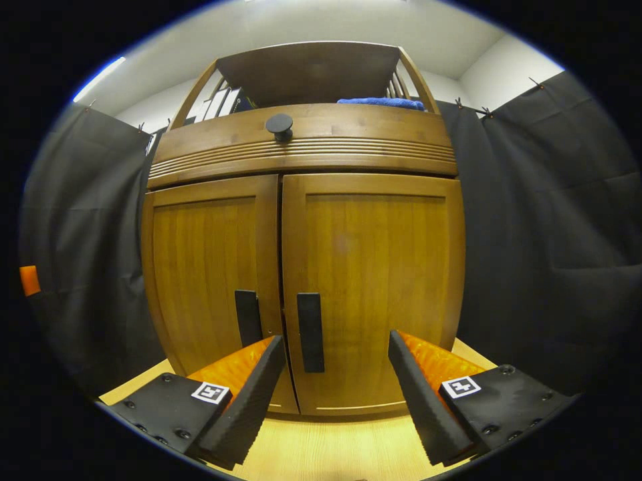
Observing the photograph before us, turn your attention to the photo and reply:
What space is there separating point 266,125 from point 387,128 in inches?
7.99

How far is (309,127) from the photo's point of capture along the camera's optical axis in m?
0.317

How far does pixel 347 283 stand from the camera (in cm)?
30.1

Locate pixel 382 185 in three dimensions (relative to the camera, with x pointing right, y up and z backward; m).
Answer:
(0.090, 0.094, -0.299)

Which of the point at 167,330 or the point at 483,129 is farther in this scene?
the point at 483,129

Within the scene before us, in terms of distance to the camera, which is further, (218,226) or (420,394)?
(218,226)

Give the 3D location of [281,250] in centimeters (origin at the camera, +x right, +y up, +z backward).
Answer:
(-5.8, -1.6, -31.4)

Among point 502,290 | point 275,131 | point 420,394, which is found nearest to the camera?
point 420,394

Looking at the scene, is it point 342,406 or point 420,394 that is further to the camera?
point 342,406

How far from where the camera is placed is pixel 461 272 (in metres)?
0.289

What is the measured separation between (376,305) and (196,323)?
311 millimetres

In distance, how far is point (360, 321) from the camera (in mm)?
300

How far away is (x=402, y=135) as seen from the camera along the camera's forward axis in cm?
31.1

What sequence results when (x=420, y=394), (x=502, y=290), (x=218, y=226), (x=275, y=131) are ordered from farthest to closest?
(x=502, y=290) → (x=218, y=226) → (x=275, y=131) → (x=420, y=394)

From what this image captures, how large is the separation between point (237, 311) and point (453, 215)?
374mm

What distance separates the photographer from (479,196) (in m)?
0.861

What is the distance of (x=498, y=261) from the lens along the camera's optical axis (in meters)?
0.829

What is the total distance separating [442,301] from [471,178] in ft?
3.123

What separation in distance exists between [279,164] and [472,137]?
3.968ft

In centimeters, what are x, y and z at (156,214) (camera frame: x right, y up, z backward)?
(-30.6, 5.6, -30.8)

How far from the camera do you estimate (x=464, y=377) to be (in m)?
0.065

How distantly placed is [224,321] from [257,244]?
0.162 meters

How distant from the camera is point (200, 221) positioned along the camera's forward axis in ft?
1.025
